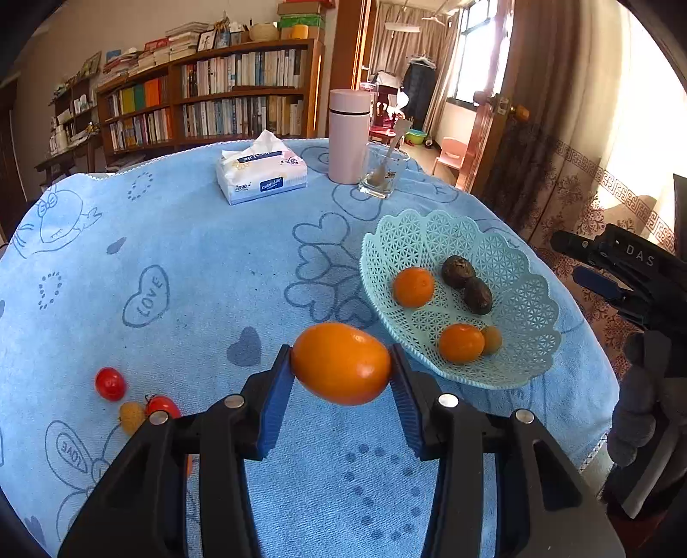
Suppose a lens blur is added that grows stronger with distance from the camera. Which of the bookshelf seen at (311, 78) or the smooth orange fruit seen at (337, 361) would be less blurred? The smooth orange fruit
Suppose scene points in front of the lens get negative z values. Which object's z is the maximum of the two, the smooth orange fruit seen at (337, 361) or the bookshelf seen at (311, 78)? The smooth orange fruit
